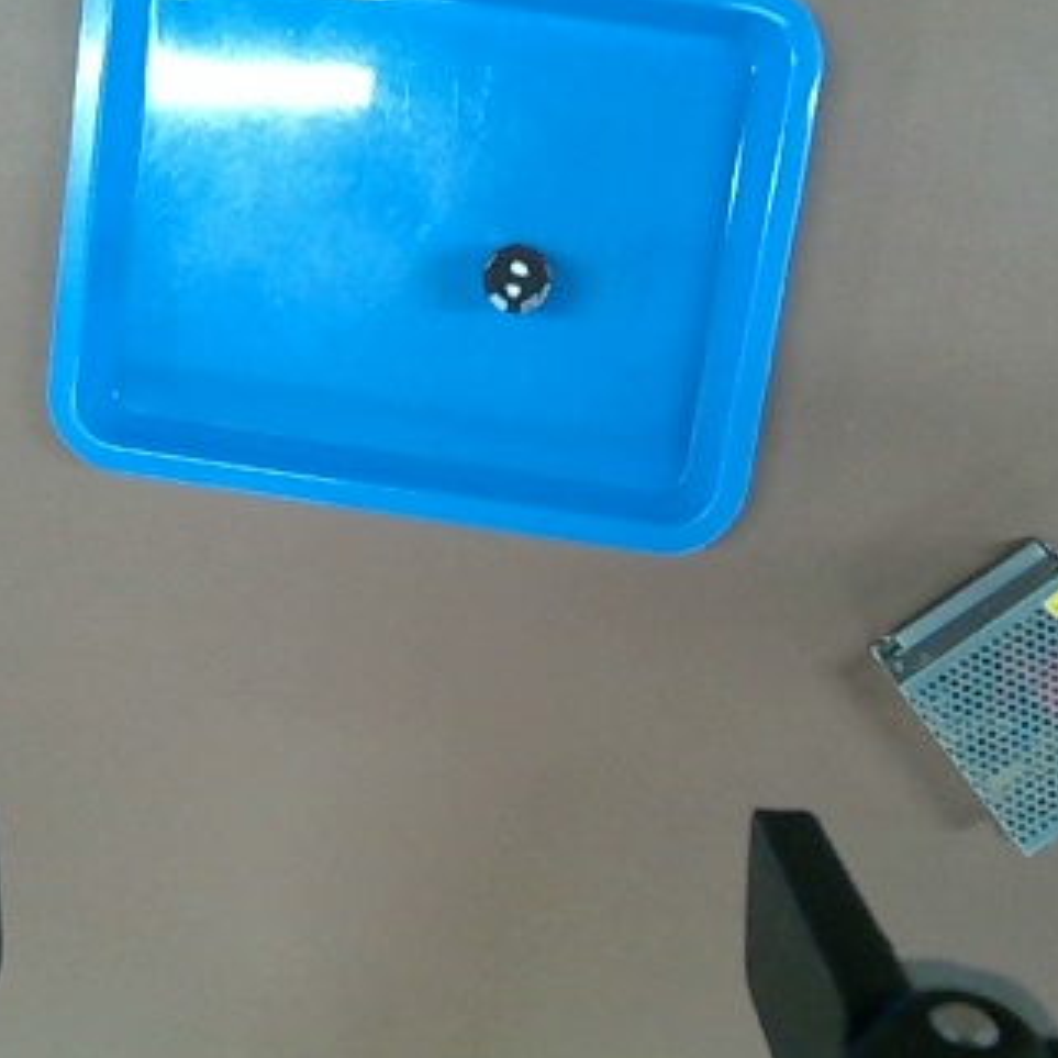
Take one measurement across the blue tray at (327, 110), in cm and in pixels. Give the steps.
Actual span ~ 33.2 cm
Opposite edges: (67, 178), (785, 275)
Span in the image = sqrt((785 - 67)**2 + (275 - 178)**2) = 725 px
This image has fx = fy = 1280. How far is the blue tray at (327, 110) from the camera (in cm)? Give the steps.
Distance = focal length * actual span / span in the image = 1280 * 33.2 / 725 = 58.6 cm
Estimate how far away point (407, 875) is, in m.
0.660
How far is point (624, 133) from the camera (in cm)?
60.0
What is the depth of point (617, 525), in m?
0.601
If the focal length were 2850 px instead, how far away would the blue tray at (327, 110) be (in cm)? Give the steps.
Distance = focal length * actual span / span in the image = 2850 * 33.2 / 725 = 130.5 cm
